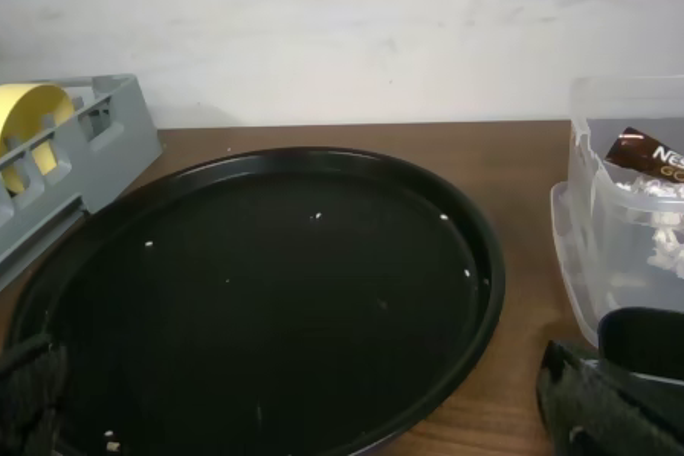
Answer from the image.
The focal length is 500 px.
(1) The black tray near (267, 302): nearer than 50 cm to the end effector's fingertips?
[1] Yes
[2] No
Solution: [1] Yes
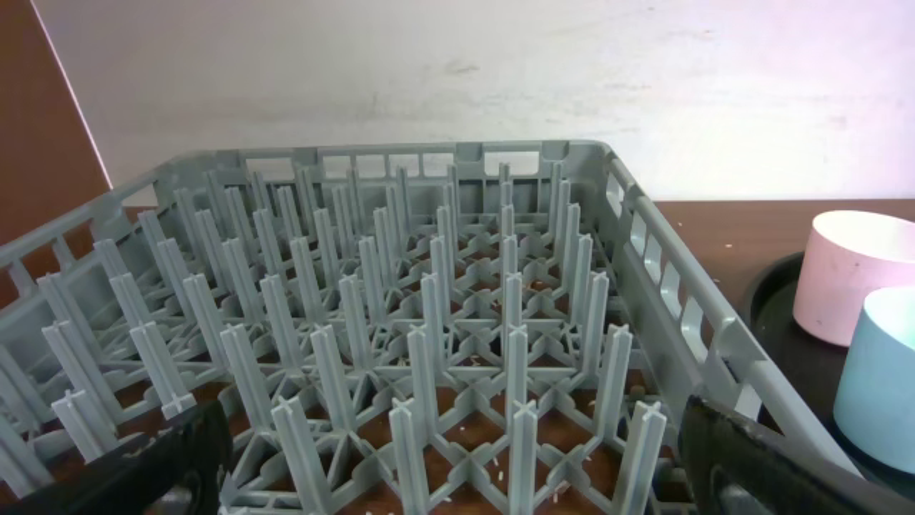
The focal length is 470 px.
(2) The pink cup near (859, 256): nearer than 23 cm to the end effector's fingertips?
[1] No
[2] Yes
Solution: [1] No
